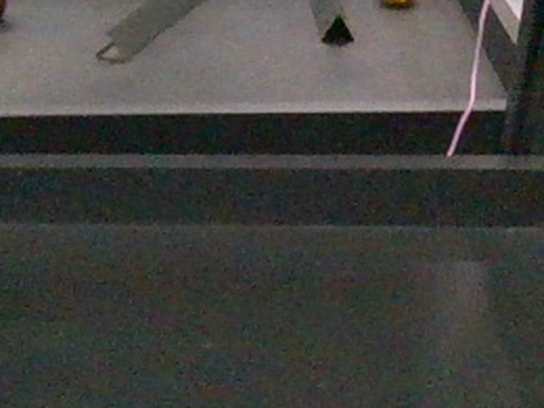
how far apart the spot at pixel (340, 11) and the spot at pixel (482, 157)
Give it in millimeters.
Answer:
Approximately 531 millimeters
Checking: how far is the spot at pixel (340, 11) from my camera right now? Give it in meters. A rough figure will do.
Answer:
Approximately 1.31 meters
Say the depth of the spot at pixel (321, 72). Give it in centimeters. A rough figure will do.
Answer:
Approximately 119 centimeters
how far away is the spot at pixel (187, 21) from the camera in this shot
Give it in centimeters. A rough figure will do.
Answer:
Approximately 138 centimeters
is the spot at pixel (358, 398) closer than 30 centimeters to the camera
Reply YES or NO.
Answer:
NO
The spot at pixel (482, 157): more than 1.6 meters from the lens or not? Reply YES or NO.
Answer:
NO
